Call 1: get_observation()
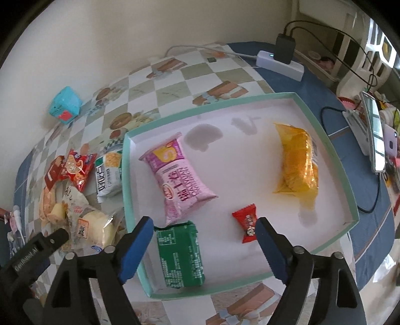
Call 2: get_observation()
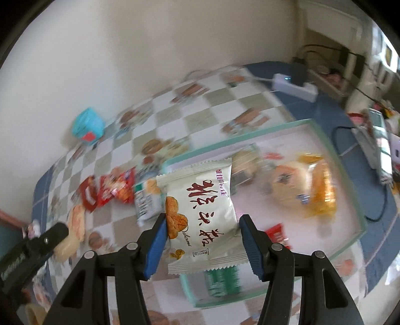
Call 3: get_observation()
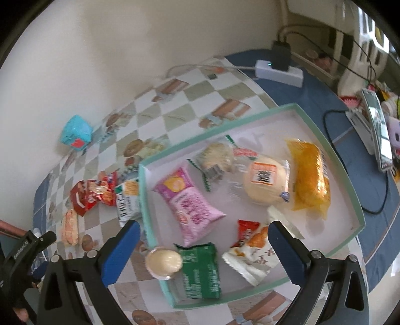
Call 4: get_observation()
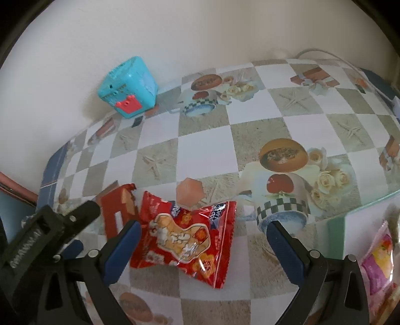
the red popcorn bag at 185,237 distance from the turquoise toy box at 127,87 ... 21.8 centimeters
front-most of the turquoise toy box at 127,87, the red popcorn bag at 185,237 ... The red popcorn bag
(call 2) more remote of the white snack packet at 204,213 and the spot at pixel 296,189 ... The spot at pixel 296,189
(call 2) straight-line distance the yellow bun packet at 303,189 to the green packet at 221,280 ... 15.4 centimeters
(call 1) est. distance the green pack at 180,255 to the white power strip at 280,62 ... 40.6 centimeters
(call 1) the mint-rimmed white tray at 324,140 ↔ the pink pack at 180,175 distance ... 21.7 centimeters
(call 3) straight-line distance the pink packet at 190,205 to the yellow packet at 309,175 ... 15.2 centimeters
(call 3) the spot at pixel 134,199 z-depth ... 22.6 centimeters
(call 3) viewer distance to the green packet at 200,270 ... 16.2 centimeters
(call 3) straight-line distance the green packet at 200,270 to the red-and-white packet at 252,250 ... 6.7 centimeters
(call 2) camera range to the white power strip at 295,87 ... 27.9 centimeters
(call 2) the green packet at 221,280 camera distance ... 16.2 centimeters
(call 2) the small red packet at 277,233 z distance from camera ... 18.3 centimeters
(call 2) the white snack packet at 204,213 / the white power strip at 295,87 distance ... 37.1 centimeters
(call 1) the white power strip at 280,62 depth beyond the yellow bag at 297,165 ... 9.9 centimeters
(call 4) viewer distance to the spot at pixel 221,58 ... 22.2 centimeters
